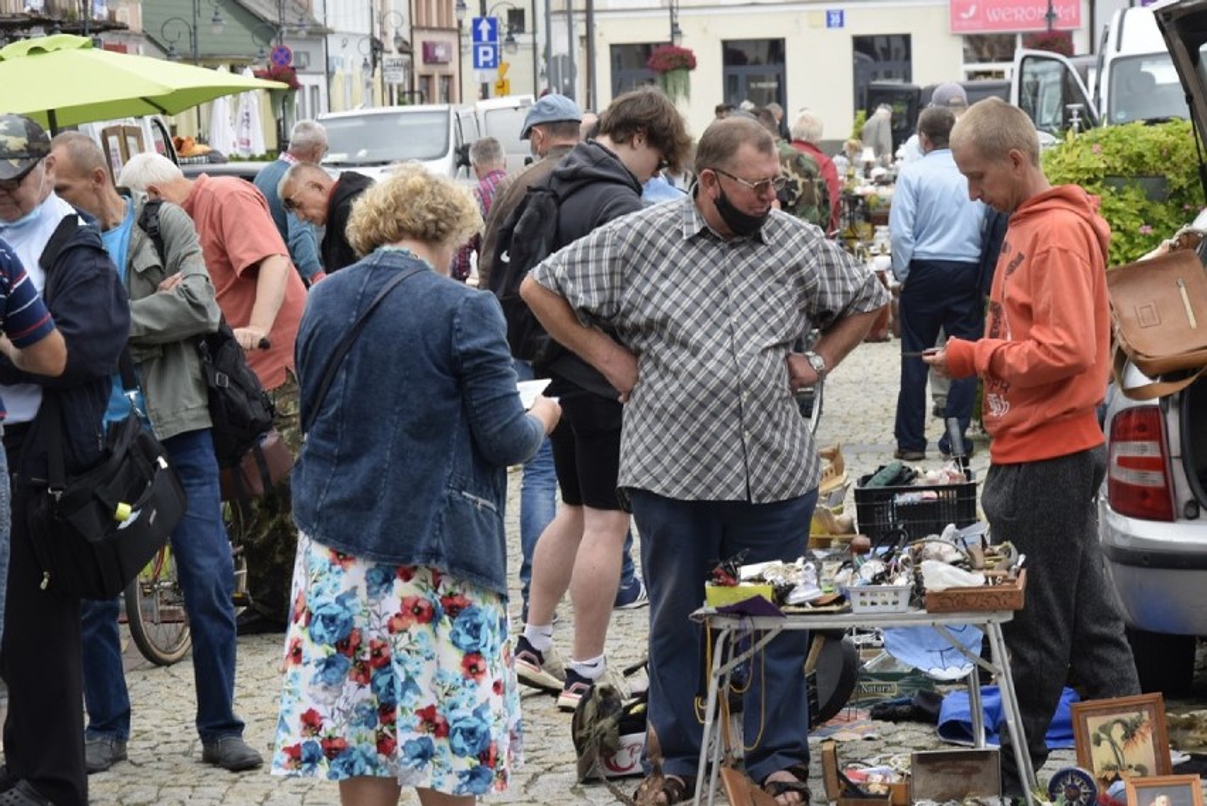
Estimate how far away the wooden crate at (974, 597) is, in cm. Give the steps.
Endpoints: (923, 597), (1025, 590)
True size: about 23.5 cm
Size in pixels = sqrt((1025 - 923)^2 + (597 - 590)^2) = 102 px
Focal length: about 3310 px
Depth = focal length * true size / size in pixels = 3310 * 23.5 / 102 = 762.6 cm
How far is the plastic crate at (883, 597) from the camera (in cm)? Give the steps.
Endpoints: (848, 599), (910, 598)
True size: about 14.7 cm
Size in pixels = sqrt((910 - 848)^2 + (599 - 598)^2) = 62 px
Depth = focal length * true size / size in pixels = 3310 * 14.7 / 62 = 784.8 cm
